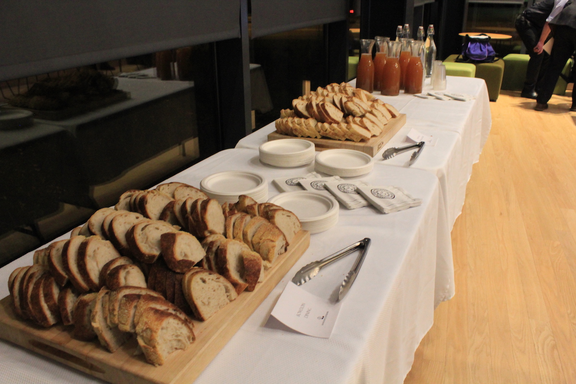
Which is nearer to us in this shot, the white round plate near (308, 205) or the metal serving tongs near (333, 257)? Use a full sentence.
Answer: Of the metal serving tongs near (333, 257) and the white round plate near (308, 205), the one nearer the lens is the metal serving tongs.
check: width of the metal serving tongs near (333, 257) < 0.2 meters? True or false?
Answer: True
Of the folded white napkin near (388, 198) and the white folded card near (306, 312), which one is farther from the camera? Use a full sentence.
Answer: When the white folded card near (306, 312) and the folded white napkin near (388, 198) are compared by camera distance, the farther is the folded white napkin.
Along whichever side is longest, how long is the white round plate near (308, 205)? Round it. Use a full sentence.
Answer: The span of the white round plate near (308, 205) along its longest direction is 0.2 meters.
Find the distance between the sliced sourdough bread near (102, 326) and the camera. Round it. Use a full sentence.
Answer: The distance between the camera and the sliced sourdough bread near (102, 326) comes out to 1.1 meters.
